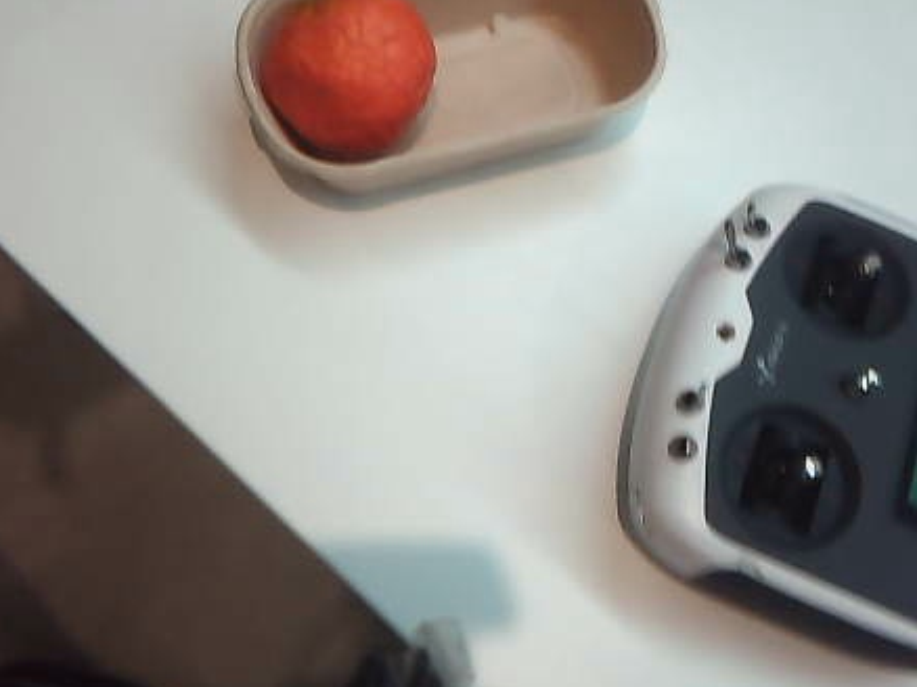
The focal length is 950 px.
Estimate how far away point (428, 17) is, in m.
0.475
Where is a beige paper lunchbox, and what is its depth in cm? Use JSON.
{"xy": [541, 19], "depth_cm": 48.9}
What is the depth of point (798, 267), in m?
0.381
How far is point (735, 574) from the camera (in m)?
0.342
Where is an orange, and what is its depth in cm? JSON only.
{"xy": [350, 57], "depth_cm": 39.6}
